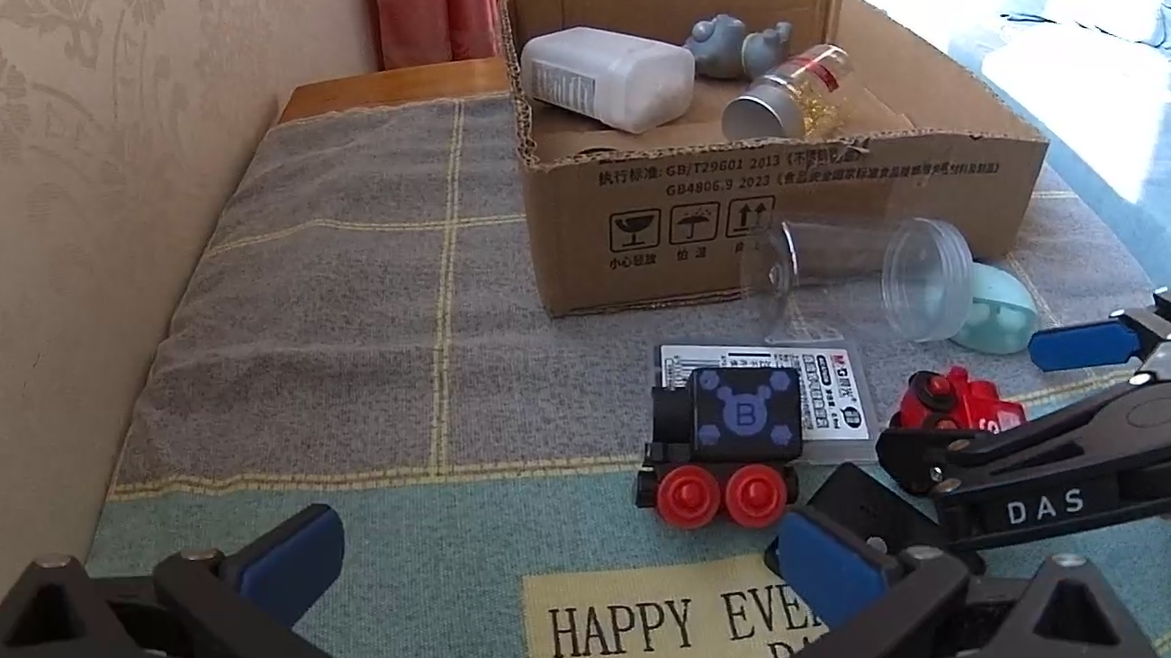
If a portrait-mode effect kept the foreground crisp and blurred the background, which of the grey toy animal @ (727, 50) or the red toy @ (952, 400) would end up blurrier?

The grey toy animal.

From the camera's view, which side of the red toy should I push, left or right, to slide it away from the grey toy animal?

Left.

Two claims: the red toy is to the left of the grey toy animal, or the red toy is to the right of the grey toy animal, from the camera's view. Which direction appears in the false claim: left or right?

Left.

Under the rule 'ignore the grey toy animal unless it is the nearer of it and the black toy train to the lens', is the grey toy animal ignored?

Yes.

